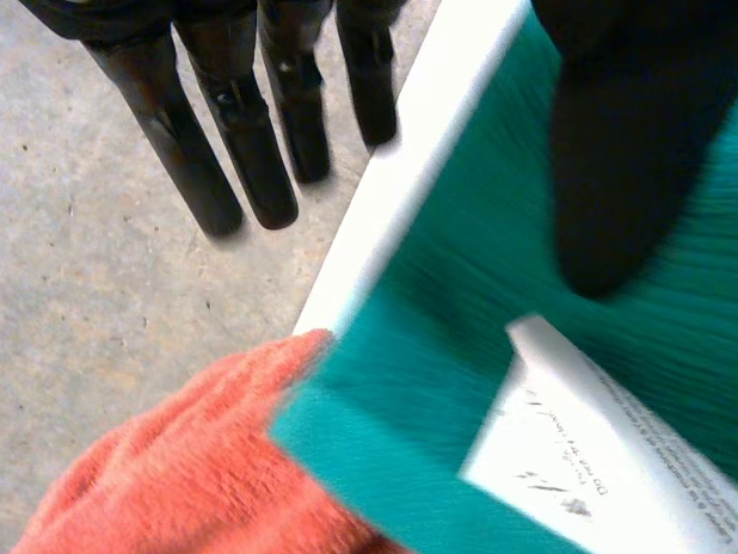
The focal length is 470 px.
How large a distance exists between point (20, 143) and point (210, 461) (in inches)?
18.62

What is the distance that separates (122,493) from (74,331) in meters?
0.418

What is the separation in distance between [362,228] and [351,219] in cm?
6.4

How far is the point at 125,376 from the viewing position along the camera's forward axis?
49.1 cm

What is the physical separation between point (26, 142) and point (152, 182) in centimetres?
11.5

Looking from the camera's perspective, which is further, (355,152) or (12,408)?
(355,152)

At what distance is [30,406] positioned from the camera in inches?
18.17

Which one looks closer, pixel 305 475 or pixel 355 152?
pixel 305 475

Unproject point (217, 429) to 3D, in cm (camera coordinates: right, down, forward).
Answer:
(-4.3, 4.3, 13.3)

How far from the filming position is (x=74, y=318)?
0.472 metres

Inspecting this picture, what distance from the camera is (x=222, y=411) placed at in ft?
0.594

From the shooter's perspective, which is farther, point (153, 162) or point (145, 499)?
point (153, 162)

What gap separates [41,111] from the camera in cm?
45.5

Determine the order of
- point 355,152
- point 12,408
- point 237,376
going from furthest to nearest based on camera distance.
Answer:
point 355,152
point 12,408
point 237,376

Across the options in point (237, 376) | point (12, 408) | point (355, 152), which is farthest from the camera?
point (355, 152)

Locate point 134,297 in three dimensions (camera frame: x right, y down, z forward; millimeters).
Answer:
(-246, 22, 491)

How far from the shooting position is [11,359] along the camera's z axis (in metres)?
0.454

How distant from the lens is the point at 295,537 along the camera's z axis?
10.7cm

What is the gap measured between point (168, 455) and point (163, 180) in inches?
16.91

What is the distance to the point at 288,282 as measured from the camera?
549 mm

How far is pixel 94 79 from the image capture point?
1.544 ft

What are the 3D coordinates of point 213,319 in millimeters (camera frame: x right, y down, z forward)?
(-173, 47, 520)

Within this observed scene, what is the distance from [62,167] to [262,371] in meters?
0.405
